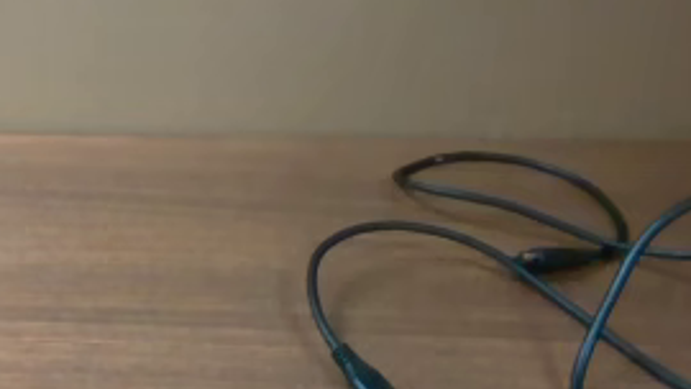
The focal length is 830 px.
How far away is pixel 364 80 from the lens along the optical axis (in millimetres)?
638

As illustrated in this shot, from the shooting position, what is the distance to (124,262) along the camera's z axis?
1.513 ft

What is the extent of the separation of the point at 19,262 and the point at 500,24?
38.8cm

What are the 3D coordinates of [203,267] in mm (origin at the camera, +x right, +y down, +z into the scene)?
(-81, 41, 470)

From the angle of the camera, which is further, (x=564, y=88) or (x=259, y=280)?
(x=564, y=88)

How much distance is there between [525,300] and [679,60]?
299 millimetres

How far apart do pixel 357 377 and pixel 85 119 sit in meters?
0.323

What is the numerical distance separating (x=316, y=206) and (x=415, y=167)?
99 millimetres

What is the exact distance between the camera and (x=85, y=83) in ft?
1.941

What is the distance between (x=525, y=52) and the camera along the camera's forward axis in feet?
2.149

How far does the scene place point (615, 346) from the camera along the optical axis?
0.455m

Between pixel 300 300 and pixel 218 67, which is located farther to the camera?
pixel 218 67

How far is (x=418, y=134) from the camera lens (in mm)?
669

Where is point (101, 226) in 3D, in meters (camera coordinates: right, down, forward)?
(-0.150, 0.020, 0.494)

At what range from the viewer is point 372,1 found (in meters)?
0.609

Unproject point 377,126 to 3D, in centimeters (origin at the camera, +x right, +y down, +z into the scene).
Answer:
(2.2, -5.3, 66.0)

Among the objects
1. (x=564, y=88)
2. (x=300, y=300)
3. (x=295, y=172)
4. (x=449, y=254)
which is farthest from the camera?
(x=564, y=88)

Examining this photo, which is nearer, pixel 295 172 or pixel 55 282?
pixel 55 282

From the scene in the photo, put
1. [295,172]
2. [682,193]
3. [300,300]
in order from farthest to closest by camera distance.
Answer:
1. [682,193]
2. [295,172]
3. [300,300]

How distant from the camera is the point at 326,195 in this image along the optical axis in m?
0.564

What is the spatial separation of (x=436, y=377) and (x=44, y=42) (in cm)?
36.0

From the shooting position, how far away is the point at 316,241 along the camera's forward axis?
509 millimetres

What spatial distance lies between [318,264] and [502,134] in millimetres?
265
